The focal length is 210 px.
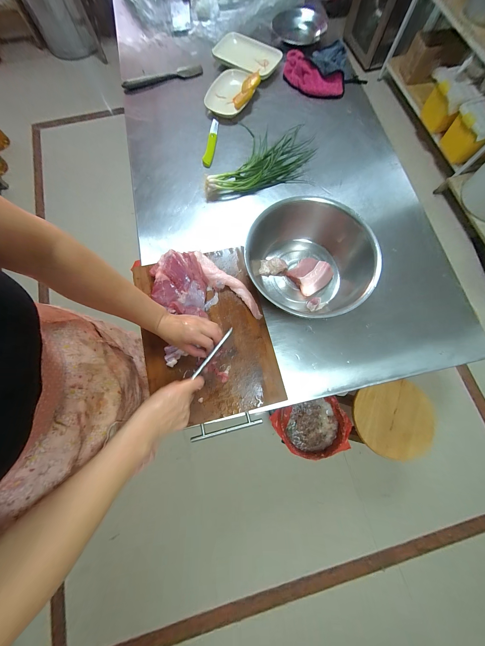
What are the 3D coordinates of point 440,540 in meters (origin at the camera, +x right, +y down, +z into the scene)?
(0.874, 0.959, 0.934)

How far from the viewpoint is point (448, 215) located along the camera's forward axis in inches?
54.82

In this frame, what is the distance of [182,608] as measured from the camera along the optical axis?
0.895 m

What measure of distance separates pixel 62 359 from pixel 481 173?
2.000m

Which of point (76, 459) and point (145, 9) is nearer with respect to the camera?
point (76, 459)

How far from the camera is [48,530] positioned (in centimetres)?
21.9

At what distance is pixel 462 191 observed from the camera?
1.272m

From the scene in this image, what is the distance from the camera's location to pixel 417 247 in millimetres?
535

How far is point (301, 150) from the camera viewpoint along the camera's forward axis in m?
0.607

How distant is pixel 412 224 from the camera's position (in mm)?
546

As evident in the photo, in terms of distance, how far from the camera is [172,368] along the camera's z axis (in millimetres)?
443

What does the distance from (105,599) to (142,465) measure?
949 mm

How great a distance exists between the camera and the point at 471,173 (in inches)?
49.36

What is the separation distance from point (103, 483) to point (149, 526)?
1.140 metres

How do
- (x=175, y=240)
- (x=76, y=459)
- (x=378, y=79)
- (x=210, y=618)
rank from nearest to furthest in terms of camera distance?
(x=76, y=459) → (x=175, y=240) → (x=210, y=618) → (x=378, y=79)

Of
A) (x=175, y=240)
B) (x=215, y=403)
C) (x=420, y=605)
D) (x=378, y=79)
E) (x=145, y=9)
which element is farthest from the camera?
(x=378, y=79)

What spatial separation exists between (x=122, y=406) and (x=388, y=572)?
234.1 cm

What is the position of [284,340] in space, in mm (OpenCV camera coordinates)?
(95, 40, 482)

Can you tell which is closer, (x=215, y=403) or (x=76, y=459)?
(x=76, y=459)

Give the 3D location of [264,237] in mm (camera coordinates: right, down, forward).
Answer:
(53, -206, 508)

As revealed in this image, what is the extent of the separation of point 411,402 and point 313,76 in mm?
1113

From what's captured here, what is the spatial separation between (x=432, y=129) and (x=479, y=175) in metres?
0.471

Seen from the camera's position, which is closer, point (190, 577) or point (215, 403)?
point (215, 403)
